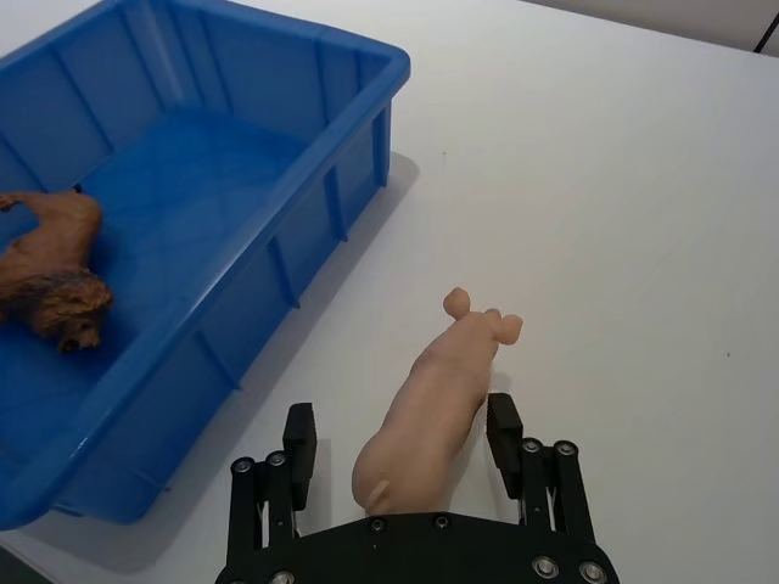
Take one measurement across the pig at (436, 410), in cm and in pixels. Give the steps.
Actual size: about 2.7 cm
Endpoints: (397, 393), (472, 426)
Apparent size = sqrt((472 - 397)^2 + (426 - 393)^2) = 82 px
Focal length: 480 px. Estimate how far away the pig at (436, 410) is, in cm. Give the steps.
Depth = focal length * actual size / apparent size = 480 * 2.7 / 82 = 15.8 cm
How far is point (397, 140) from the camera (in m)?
0.304
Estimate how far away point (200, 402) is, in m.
0.183
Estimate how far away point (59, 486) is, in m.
0.120
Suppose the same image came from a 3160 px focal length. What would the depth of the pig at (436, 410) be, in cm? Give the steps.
Depth = focal length * actual size / apparent size = 3160 * 2.7 / 82 = 104.0 cm
